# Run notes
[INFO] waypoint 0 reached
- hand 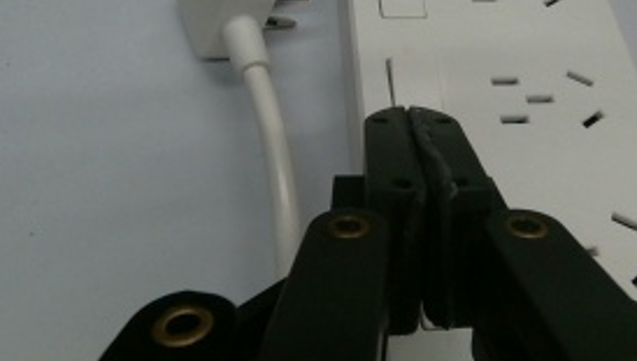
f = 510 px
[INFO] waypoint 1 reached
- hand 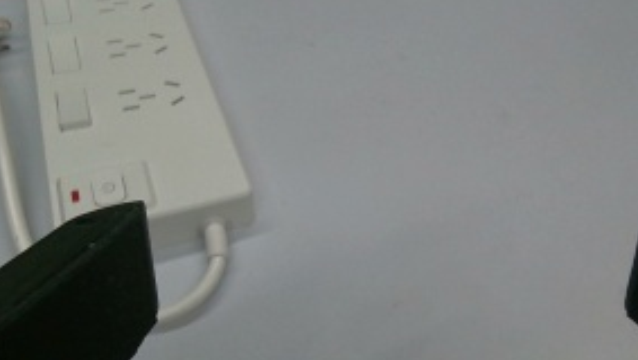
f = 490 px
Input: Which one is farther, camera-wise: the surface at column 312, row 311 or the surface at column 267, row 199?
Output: surface at column 267, row 199
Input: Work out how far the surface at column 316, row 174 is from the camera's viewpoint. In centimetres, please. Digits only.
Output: 27.3
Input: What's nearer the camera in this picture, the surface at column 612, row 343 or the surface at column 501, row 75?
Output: surface at column 612, row 343
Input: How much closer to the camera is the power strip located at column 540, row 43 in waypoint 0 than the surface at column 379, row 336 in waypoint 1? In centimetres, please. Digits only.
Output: 7.3
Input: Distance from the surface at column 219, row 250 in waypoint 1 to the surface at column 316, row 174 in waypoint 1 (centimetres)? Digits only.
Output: 7.4
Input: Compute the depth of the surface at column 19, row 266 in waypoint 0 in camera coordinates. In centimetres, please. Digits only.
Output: 14.3
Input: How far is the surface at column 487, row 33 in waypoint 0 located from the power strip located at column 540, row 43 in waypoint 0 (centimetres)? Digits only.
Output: 1.6
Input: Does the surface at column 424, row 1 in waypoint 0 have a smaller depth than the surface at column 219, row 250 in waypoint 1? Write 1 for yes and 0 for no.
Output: 1
